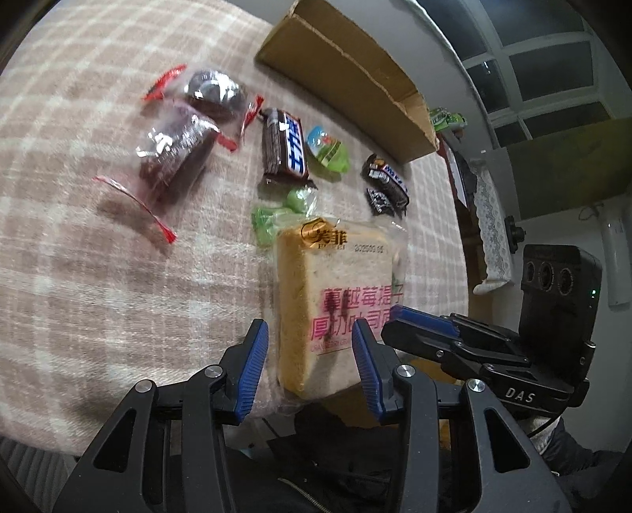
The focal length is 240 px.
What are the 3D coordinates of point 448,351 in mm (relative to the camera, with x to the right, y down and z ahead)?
(79, 51, 117)

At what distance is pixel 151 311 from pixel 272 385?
88mm

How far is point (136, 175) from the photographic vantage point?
0.106 meters

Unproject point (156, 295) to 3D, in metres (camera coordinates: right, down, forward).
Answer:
(-0.082, 0.018, 0.108)

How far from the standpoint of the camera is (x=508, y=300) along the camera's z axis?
1608 millimetres

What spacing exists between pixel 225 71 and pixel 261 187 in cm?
12.0

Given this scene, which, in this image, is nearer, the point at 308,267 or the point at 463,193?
the point at 308,267

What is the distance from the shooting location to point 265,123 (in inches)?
6.72

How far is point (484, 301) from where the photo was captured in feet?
5.472

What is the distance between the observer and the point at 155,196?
101mm

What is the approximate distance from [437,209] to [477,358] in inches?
13.98

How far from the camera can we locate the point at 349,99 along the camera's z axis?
218 mm

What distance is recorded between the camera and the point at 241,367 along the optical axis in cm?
8.0

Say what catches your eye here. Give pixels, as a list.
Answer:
- soft pink-and-cream checked cloth (99, 257)
- lace-edged cloth (490, 233)
- multi-pane window (553, 59)

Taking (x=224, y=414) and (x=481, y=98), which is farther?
(x=481, y=98)

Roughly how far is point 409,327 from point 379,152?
23.9 centimetres

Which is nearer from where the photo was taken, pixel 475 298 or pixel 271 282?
pixel 271 282

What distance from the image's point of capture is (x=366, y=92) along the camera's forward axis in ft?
0.667
